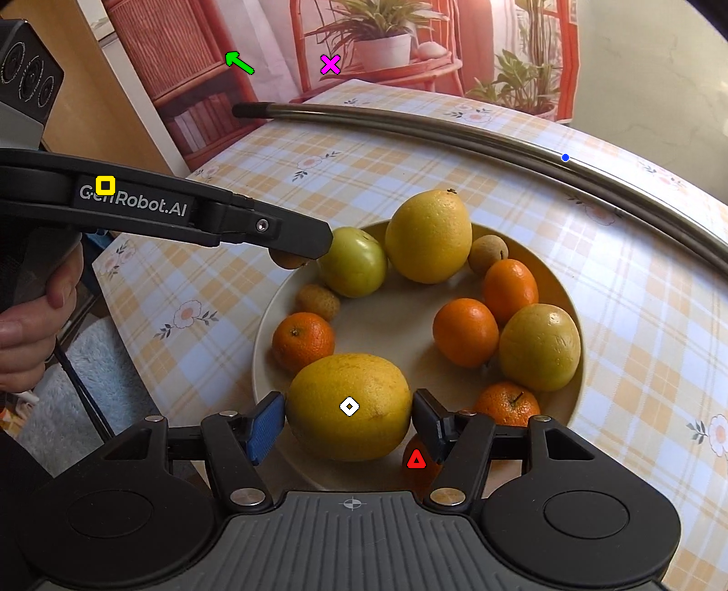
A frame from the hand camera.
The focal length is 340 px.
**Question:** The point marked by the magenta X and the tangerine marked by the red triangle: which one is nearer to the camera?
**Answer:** That would be the tangerine marked by the red triangle.

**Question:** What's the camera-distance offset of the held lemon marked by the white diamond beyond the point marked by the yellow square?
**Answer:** Around 5.1 centimetres, I think.

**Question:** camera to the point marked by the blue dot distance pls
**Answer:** It's roughly 25.2 centimetres from the lens.

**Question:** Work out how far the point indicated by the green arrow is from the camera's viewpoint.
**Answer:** Maybe 51.8 centimetres.

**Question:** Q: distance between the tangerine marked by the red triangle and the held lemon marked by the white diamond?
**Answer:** Around 4.1 centimetres, point to point.

